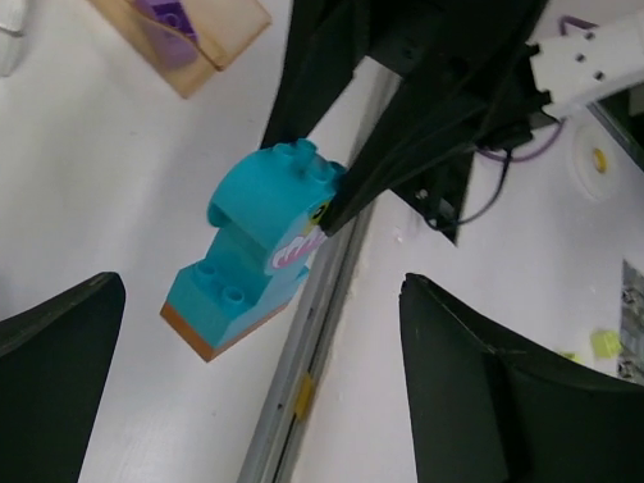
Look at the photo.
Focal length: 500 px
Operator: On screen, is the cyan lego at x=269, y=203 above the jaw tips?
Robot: yes
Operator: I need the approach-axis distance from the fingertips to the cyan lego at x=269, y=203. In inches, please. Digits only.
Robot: 1.6
